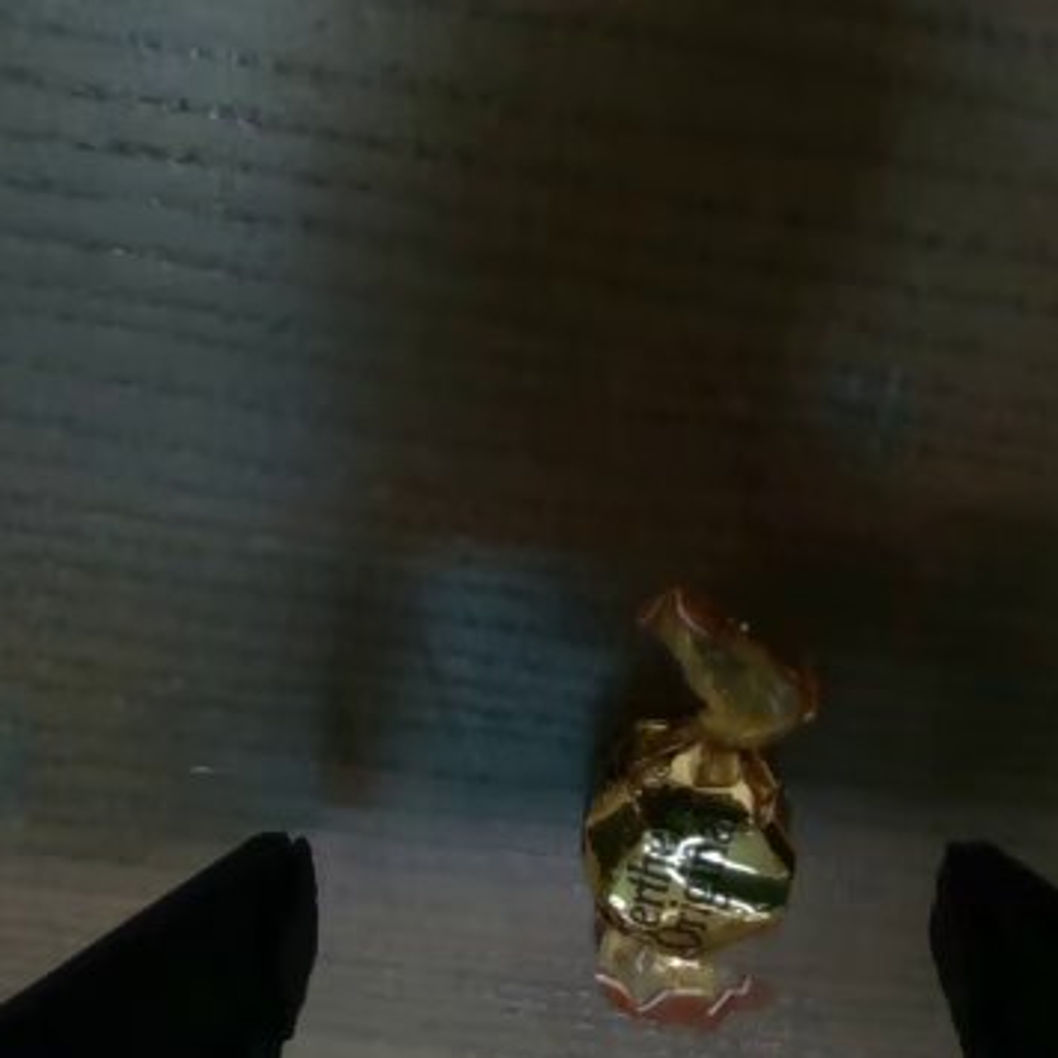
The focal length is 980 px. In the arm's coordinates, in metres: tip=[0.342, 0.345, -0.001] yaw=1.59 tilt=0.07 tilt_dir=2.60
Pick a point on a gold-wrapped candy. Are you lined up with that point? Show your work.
Gold-wrapped candy: pixel (687, 848)
Going straight down, the gripper lands at: (639, 842)
Offset right in the picture ~ 0.004 m
Offset up in the picture ~ 0.004 m
Picture right, in the arm's axes = (cos(yaw), sin(yaw)) = (cos(1.59), sin(1.59)) = (-0.019, 1.000)
Picture up, in the arm's axes = (-sin(yaw), cos(yaw)) = (-1.000, -0.019)
Move = offset right * picture right + offset up * picture up = 0.004 * (-0.019, 1.000) + 0.004 * (-1.000, -0.019) = (-0.004, 0.004) m
Goal = tip + move = (0.342, 0.345) + (-0.004, 0.004) = (0.338, 0.349) m
Length of the move = sqrt((-0.004)**2 + 0.004**2) = 0.006 m
Lined up (within 0.02 m)? 0.006 < 0.02, so yes
